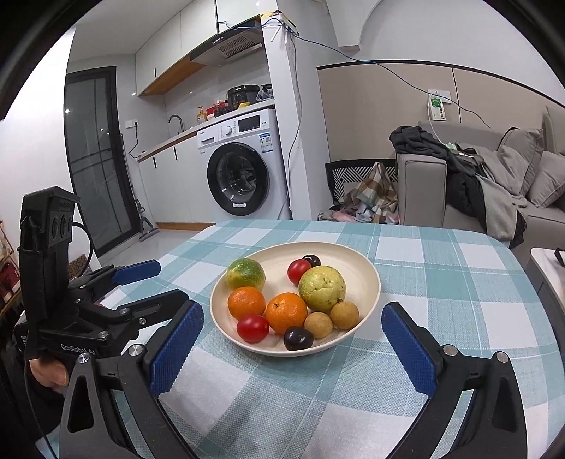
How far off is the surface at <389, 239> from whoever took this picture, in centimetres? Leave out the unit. 34.9
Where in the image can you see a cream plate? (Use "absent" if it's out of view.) <367, 275>
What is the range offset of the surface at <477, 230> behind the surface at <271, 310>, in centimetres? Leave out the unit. 46.3
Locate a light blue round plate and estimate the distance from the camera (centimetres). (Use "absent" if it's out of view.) absent
